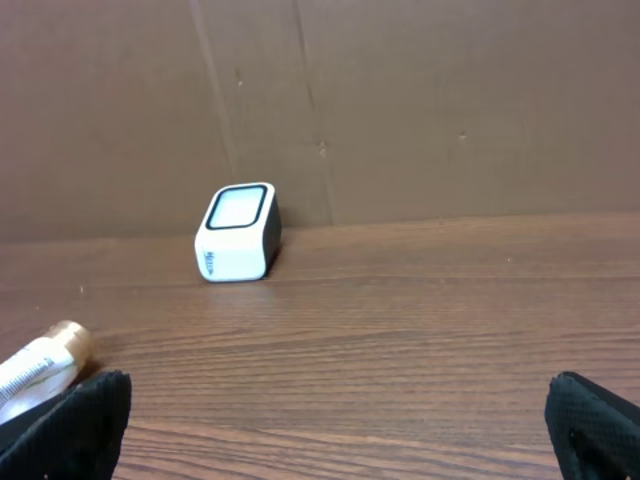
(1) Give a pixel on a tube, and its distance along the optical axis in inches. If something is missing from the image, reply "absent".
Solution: (6, 388), 14.1 inches
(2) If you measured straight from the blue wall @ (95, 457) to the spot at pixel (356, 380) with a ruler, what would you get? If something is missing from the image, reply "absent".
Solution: absent
